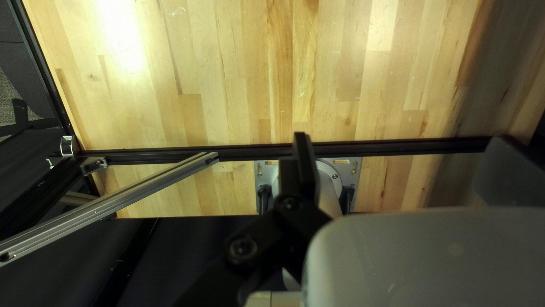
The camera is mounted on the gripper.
Q1. Estimate the distance between the camera and the point at (341,18).
(A) 28 inches
(B) 16 inches
A1. B

Q2. Given the point at (473,277) and the point at (153,186), return the one closer to the camera.
(A) the point at (153,186)
(B) the point at (473,277)
A2. B

Q3. How far back from the lens is the point at (258,117)?
(A) 14 inches
(B) 39 inches
(C) 27 inches
(D) 19 inches
A3. D

Q4. Give the 3D distance separating the point at (258,117) and the point at (467,54).
(A) 6 inches
(B) 13 inches
A4. B

Q5. Quick check: how far is the point at (153,186) from the point at (478,57)?
(A) 20 inches
(B) 8 inches
(C) 32 inches
(D) 12 inches
A5. A

Q6. Which is farther out, the point at (288,179) or the point at (478,57)?
(A) the point at (478,57)
(B) the point at (288,179)
A6. A

Q7. Let me check the distance from the point at (288,179) to the point at (473,277).
(A) 3 inches
(B) 4 inches
(C) 7 inches
A7. A

